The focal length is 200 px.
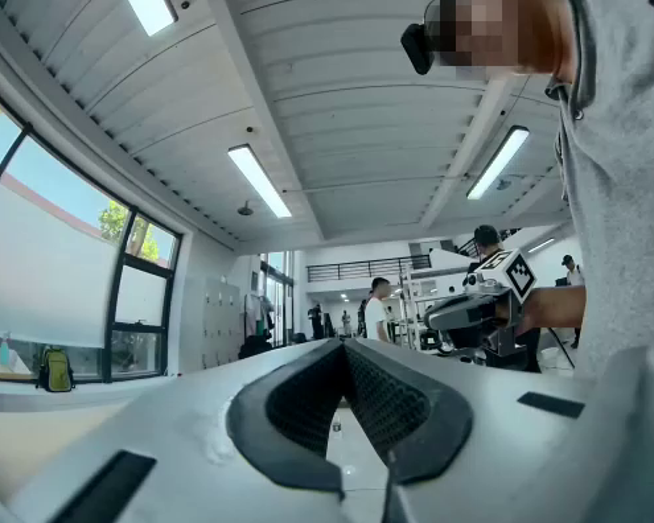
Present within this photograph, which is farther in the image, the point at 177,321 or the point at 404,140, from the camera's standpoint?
the point at 177,321

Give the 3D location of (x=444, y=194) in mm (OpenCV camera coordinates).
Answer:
(1607, -896, 2377)

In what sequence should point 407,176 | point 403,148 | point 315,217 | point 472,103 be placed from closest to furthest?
point 472,103 → point 403,148 → point 407,176 → point 315,217

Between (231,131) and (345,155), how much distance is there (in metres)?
1.155

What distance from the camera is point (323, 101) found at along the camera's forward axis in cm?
132.7

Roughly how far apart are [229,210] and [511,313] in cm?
328.6

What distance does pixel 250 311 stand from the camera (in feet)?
12.754

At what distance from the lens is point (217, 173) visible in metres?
2.064

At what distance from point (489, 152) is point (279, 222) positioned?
3.212 meters

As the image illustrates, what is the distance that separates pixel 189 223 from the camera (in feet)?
9.046

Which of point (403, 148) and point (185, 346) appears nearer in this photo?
point (403, 148)

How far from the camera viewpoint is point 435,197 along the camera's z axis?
2624mm

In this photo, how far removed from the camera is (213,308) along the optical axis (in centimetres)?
265.2

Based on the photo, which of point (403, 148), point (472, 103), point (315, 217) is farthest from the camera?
point (315, 217)

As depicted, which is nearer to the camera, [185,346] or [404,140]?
[404,140]

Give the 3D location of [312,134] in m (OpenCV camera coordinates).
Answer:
(-0.150, -1.192, 1.656)

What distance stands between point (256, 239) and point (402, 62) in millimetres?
3651

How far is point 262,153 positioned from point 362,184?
1250 millimetres

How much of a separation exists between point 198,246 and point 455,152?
3.847 meters

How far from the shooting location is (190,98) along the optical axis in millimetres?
1149

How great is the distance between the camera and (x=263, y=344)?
305.8 centimetres

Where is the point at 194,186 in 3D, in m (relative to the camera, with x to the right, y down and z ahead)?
(-1.741, -0.938, 2.257)

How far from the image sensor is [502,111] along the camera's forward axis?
1.196 m
